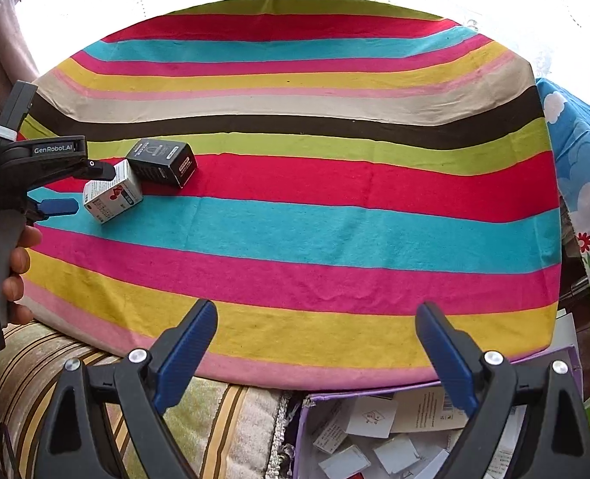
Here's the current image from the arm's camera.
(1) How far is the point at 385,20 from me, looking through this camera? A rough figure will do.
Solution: 15 inches
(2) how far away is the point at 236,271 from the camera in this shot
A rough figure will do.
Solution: 9 inches
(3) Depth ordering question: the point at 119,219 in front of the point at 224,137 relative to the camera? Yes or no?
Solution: yes
